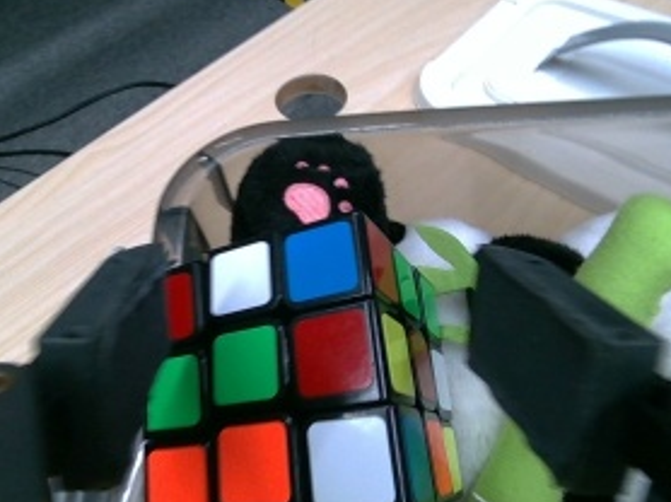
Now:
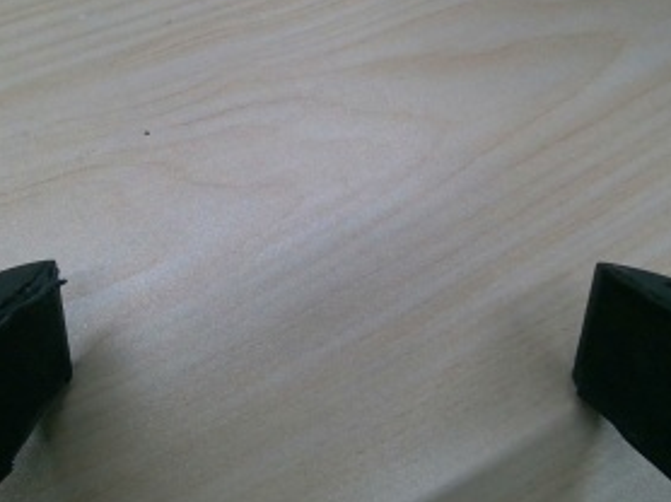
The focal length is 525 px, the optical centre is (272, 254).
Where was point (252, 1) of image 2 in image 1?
out of view
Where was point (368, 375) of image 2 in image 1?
out of view
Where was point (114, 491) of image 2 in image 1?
out of view
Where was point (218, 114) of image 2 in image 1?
out of view
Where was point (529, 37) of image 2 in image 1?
out of view
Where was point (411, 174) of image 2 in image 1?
out of view
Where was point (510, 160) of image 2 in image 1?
out of view
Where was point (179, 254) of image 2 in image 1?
out of view
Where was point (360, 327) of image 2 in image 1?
out of view
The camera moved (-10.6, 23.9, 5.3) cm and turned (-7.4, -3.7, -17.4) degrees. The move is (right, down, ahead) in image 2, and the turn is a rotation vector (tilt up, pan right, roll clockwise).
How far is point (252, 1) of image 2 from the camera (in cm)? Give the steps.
Match in image 1: out of view, so can't triangulate
Depth ≈ 14.0 cm
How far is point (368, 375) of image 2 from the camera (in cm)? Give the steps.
Match in image 1: out of view, so can't triangulate
Depth ≈ 9.7 cm
